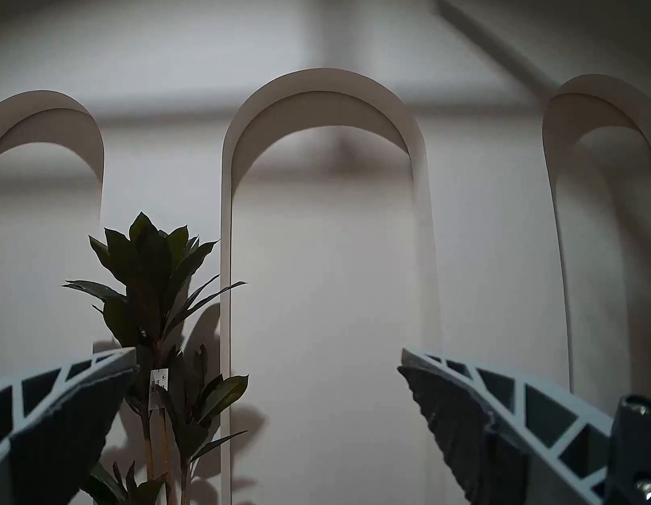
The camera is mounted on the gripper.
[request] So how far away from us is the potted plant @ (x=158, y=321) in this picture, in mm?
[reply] Approx. 1169 mm
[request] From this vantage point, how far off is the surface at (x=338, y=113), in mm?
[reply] Approx. 1747 mm
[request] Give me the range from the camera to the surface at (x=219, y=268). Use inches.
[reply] Approx. 56.0 in
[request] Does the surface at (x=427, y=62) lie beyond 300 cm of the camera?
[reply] No
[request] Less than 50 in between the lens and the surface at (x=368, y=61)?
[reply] No
